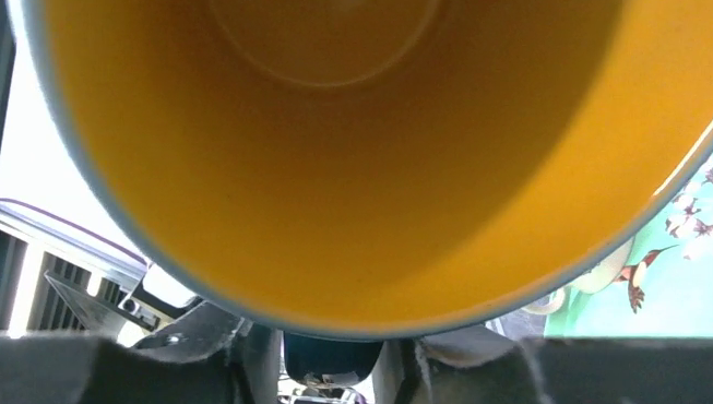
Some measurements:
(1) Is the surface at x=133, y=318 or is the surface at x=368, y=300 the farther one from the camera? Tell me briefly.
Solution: The surface at x=133, y=318, I'd say.
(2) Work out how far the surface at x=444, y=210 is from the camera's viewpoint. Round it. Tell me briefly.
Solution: Around 10 centimeters.
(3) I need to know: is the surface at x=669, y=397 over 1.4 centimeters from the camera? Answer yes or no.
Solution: yes
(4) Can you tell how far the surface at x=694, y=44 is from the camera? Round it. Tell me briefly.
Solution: Close to 8 centimeters.
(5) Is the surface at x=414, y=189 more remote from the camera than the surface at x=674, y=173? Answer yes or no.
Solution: yes
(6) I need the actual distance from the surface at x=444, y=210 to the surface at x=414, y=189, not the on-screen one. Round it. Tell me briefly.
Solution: That's roughly 1 centimeter.
